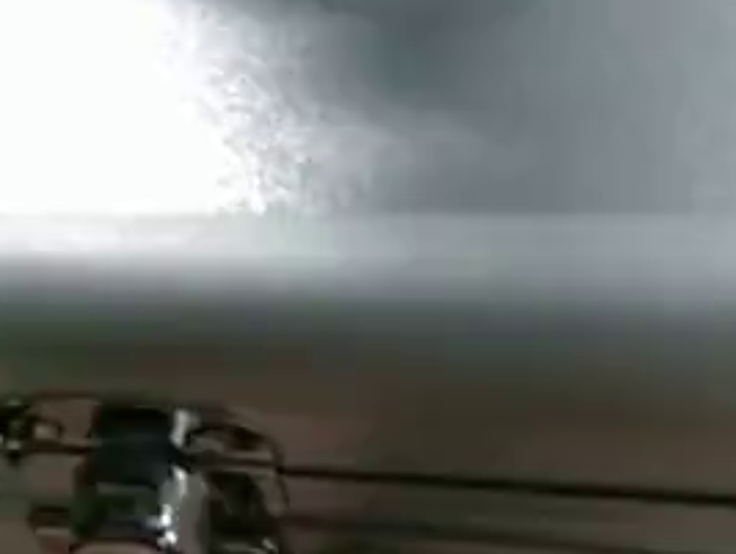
how far apart the spot at pixel x=423, y=480 and the latch near x=141, y=514
Round it.
3 cm.
I'm wondering how far the spot at pixel x=712, y=401 is from the spot at pixel x=78, y=64. Round it.
7 cm.
the depth at the latch near x=141, y=514? Round it.
11 cm.
Range to the spot at pixel x=596, y=406? Round it.
10 cm.
